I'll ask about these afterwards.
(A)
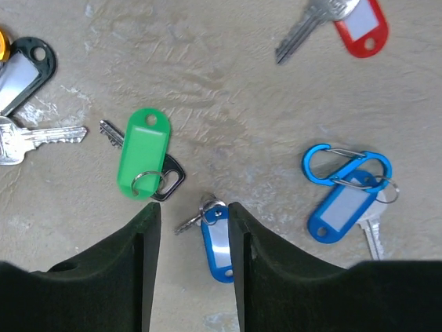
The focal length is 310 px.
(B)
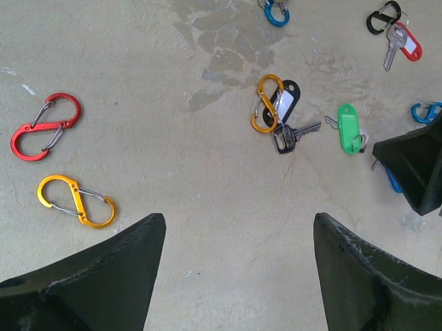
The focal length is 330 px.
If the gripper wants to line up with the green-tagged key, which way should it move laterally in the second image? Right
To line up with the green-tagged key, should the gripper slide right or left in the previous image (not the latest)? Left
